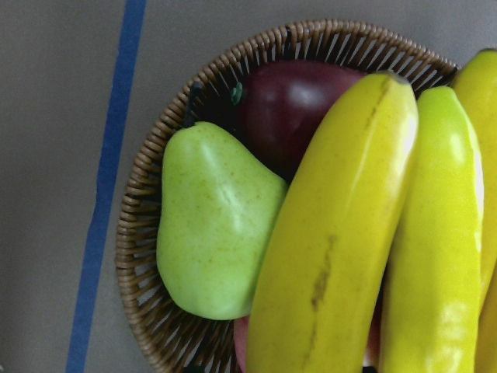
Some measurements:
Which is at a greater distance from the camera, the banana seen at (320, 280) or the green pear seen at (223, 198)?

the green pear

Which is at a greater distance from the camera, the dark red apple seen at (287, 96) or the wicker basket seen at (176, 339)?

the wicker basket

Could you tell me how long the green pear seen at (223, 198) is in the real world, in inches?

3.1 in

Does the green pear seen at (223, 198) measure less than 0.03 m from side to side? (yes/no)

no

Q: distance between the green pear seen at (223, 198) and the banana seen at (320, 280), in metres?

0.051 m

